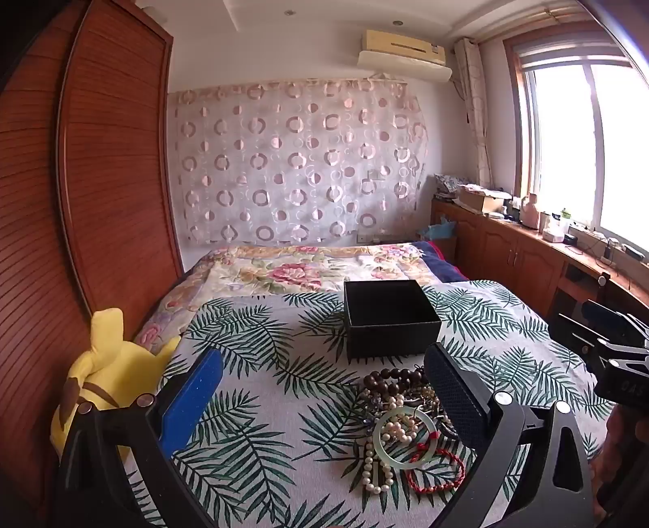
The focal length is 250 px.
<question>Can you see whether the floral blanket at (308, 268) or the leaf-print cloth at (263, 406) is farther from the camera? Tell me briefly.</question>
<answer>Farther: the floral blanket</answer>
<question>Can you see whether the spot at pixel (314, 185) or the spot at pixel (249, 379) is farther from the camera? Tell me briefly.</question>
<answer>Farther: the spot at pixel (314, 185)</answer>
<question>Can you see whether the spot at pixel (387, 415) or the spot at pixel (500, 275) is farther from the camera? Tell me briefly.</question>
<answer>Farther: the spot at pixel (500, 275)</answer>
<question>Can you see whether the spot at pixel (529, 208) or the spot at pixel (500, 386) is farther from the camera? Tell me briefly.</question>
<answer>Farther: the spot at pixel (529, 208)</answer>
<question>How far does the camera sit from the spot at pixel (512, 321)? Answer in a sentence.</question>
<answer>It's 37.8 cm away.</answer>
